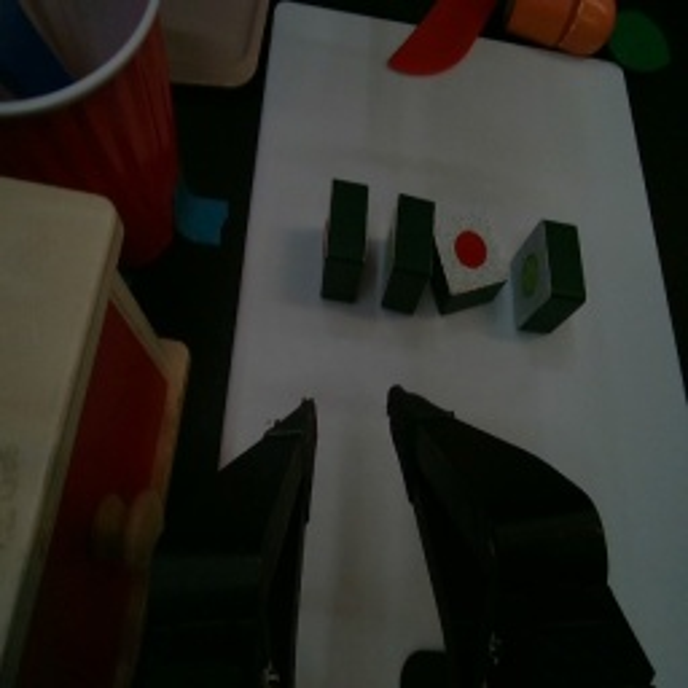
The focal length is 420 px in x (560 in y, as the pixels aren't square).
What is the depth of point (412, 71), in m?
0.276
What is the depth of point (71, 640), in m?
0.132
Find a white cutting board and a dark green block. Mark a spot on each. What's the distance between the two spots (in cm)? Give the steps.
White cutting board: pixel (511, 138), depth ≈ 27.0 cm
Dark green block: pixel (412, 243), depth ≈ 20.3 cm
Offset in the image plane ≈ 10.1 cm
Depth offset = 27.0 − 20.3 = 6.7 cm
Distance = √(offset in the image plane² + depth offset²) = √(10.1² + 6.7²) = 12.1 cm
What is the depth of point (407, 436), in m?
0.124
